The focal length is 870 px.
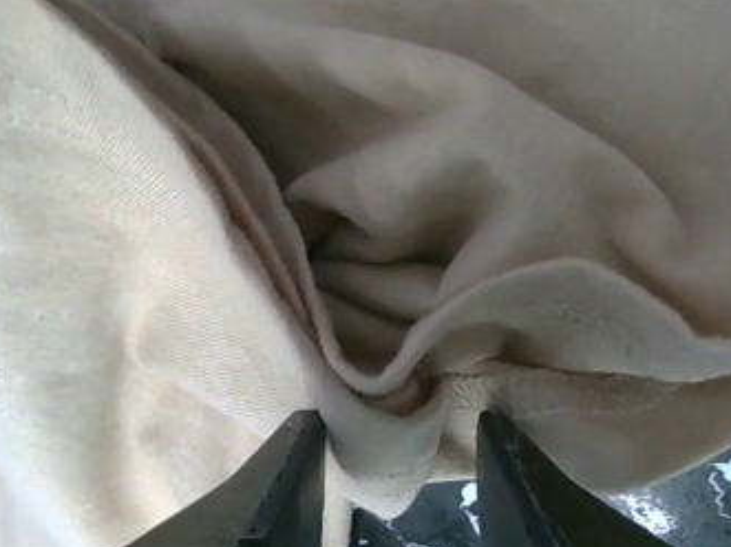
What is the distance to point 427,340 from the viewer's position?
133mm

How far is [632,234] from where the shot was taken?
0.405 ft

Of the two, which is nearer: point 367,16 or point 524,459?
point 524,459

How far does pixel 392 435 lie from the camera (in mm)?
143

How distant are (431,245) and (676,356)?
0.138 ft

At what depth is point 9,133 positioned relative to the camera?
141mm

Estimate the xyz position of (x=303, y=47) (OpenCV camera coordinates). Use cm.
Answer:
(-1.0, -3.6, 14.0)

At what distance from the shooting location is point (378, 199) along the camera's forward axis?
5.34 inches

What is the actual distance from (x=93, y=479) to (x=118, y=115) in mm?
93

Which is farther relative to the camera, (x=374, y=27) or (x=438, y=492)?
(x=438, y=492)

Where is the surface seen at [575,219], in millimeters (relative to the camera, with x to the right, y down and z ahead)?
(30, -8, 124)

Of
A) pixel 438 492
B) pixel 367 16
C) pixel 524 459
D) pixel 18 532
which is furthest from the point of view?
pixel 18 532

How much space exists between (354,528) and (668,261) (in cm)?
11.7

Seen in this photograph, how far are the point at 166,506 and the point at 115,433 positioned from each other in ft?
0.076

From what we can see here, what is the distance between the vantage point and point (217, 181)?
0.454ft

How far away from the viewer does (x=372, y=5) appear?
0.456ft

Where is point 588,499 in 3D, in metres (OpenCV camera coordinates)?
(0.027, 0.027, 0.101)

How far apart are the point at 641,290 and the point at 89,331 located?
0.105m

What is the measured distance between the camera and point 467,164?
4.98 inches

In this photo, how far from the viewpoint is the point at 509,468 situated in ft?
0.375

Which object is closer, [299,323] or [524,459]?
[524,459]

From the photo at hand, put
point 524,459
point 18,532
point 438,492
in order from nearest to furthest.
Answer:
point 524,459, point 438,492, point 18,532

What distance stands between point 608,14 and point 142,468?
0.136m
